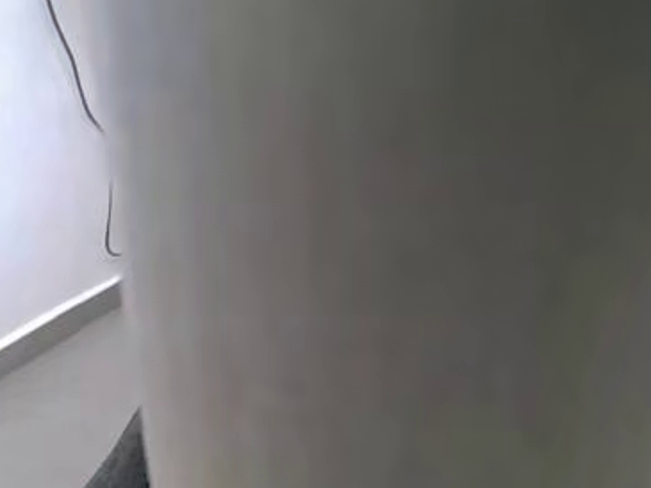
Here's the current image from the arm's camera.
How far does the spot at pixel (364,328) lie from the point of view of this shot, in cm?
Around 5.0 cm.
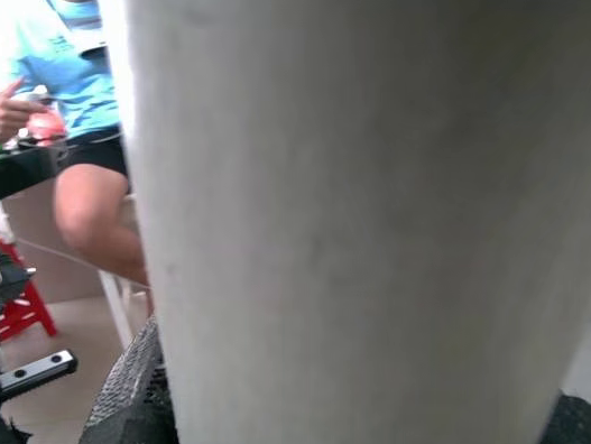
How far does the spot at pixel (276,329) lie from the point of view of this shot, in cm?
Around 5.2 cm.
